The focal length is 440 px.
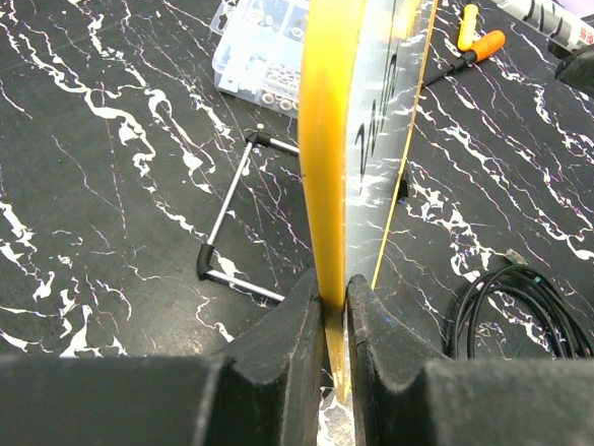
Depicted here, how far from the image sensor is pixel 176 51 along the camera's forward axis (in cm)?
46.4

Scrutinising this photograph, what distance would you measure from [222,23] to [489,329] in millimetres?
431

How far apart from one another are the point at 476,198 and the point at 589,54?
346 millimetres

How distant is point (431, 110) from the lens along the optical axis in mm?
518

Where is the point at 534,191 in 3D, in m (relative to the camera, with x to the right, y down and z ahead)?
(0.290, -0.039, 0.508)

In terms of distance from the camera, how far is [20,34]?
430 mm

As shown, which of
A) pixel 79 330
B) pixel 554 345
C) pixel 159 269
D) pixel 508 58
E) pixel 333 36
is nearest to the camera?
pixel 333 36

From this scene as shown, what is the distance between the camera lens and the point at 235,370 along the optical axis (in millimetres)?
39

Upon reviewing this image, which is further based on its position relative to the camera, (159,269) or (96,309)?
(159,269)

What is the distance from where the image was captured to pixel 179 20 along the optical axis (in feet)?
1.58

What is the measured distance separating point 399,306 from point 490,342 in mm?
102

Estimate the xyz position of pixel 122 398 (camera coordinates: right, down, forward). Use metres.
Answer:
(-0.012, 0.013, 0.033)

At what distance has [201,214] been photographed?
0.40 m

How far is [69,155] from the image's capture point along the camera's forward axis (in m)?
0.39

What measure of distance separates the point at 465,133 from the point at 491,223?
0.12m

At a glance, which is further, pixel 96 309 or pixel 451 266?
pixel 451 266

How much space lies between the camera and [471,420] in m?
0.03

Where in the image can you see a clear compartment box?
[264, 45]
